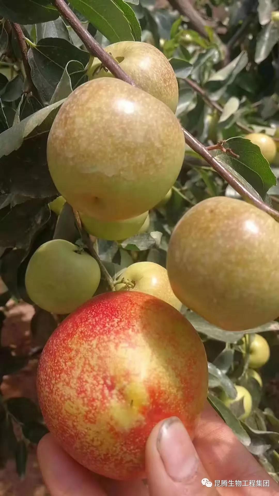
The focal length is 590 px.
Give me the range from the camera to the yellow-green jujube at (114, 149). Answer in millimeters. Roughly is fine. Return JSON. -> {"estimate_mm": 168}
Say how far the yellow-green jujube at (114, 149) is from the point at (137, 106). Answer in millimeters. Roughly is fine. Return JSON. -> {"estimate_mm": 15}
How far is the point at (71, 143) from where the picture was taken (millimeters)? Roughly is fine. Return JSON. -> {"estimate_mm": 170}
